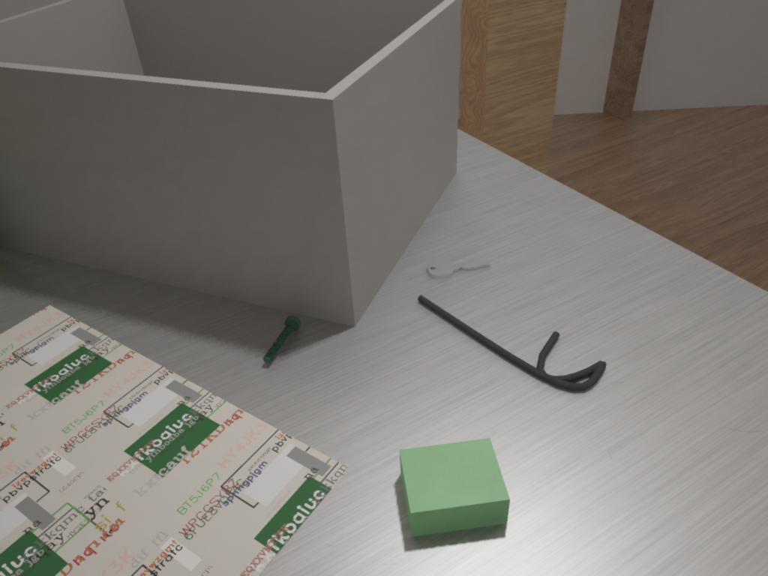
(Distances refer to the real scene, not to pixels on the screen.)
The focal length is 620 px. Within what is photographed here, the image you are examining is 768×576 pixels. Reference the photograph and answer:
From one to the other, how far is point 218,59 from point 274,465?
476mm

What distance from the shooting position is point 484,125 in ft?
6.204

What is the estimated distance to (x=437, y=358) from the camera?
42.7 centimetres

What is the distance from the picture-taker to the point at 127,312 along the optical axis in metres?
0.486

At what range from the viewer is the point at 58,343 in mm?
459

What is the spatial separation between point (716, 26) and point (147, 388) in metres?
3.093

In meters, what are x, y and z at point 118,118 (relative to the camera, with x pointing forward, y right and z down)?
(0.427, -0.181, -0.116)

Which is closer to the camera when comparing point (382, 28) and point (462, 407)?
point (462, 407)

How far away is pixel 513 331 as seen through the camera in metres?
0.446

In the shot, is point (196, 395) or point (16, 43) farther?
point (16, 43)

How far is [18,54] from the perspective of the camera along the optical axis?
0.570 meters

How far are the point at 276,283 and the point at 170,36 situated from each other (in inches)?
14.66

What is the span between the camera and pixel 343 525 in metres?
0.329

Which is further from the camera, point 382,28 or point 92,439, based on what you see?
point 382,28

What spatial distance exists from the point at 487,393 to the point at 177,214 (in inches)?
10.14

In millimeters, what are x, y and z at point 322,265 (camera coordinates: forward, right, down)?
(435, -43, -15)

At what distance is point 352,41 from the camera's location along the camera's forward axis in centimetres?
60.0
